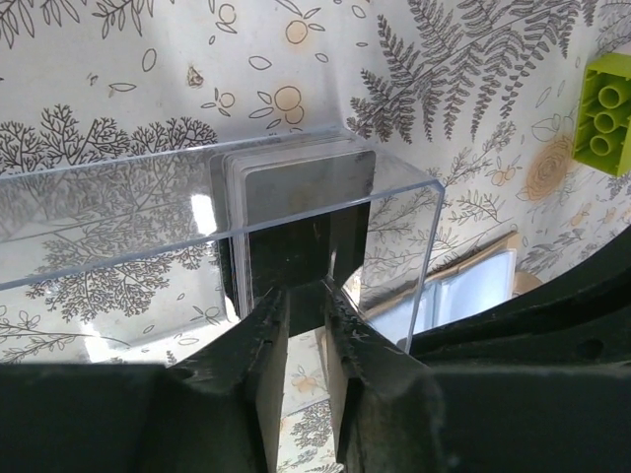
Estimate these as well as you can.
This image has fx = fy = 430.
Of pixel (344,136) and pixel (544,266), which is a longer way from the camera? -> pixel (544,266)
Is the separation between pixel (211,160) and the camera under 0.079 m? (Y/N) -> N
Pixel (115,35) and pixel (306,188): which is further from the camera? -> pixel (306,188)
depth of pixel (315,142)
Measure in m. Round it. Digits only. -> 0.17
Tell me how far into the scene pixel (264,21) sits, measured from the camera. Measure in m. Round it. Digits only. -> 0.15
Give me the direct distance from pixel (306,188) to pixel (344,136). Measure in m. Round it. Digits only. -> 0.04
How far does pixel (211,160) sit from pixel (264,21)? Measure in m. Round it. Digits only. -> 0.05
